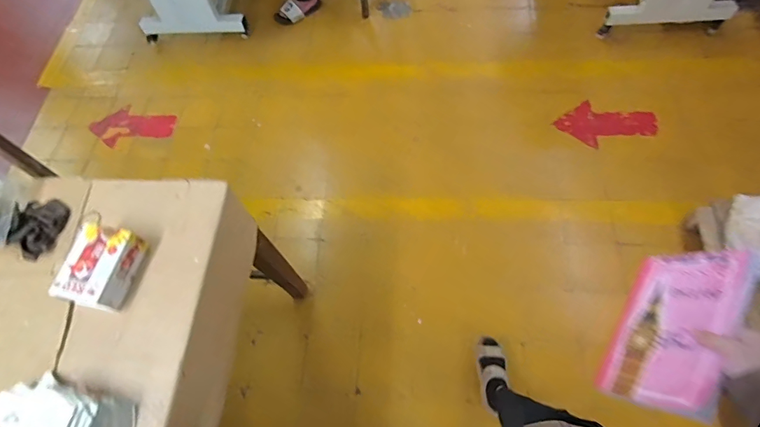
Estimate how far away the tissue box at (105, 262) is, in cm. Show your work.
Opposite edges: (122, 227), (83, 306)
Physical size ≈ 17.8 cm
Size in pixels = √((122 − 83)² + (306 − 227)²) = 88 px
Focal length ≈ 410 px
Distance = focal length × physical size / size in pixels = 410 × 17.8 / 88 = 82.9 cm
